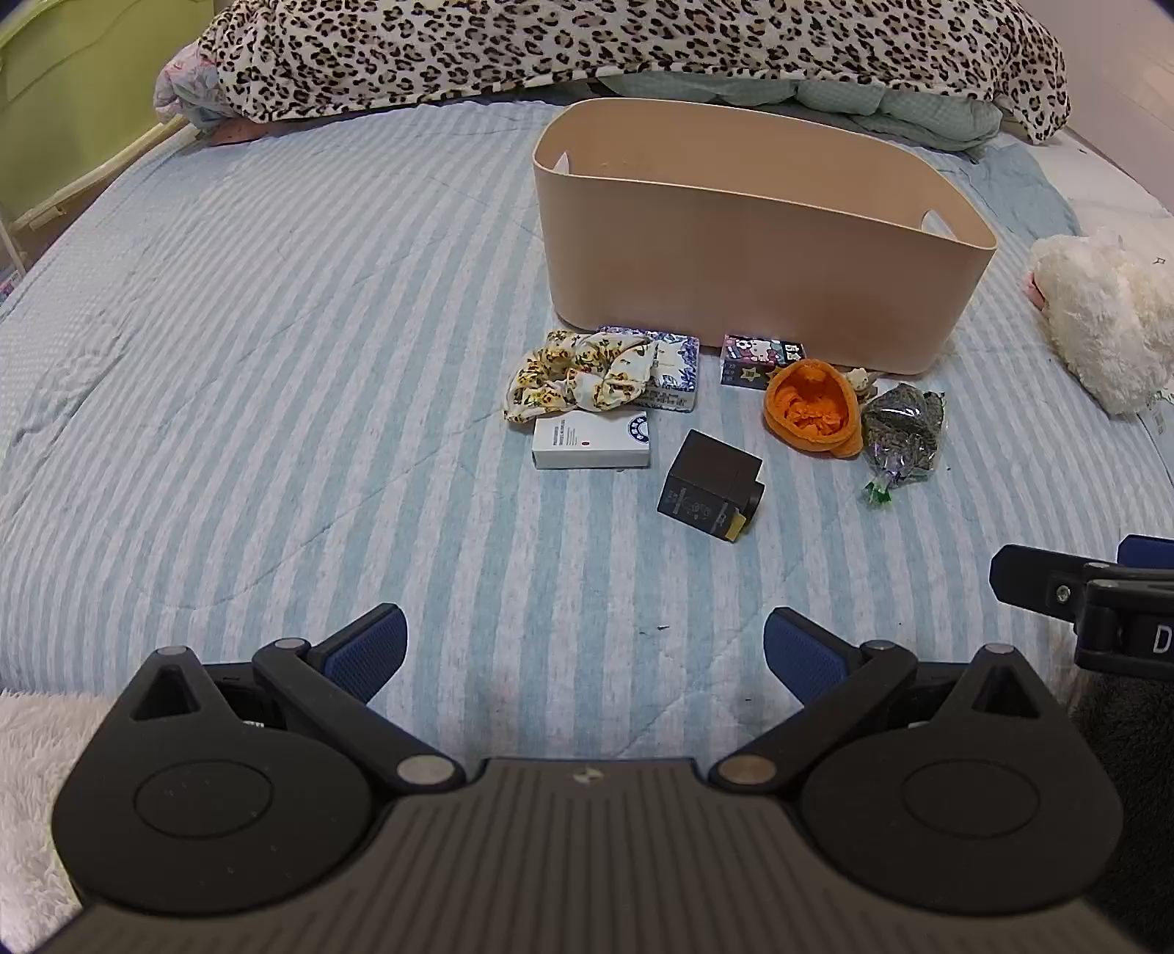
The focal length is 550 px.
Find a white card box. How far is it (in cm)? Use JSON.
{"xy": [591, 439], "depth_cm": 27.8}
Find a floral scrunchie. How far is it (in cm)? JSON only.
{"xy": [579, 374], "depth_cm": 28.7}
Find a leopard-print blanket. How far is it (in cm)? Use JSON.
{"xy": [587, 52], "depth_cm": 57.6}
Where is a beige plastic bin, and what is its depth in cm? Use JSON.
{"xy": [763, 279], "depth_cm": 28.2}
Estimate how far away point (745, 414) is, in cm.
30.9
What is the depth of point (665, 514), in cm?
27.1
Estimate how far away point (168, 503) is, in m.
0.265
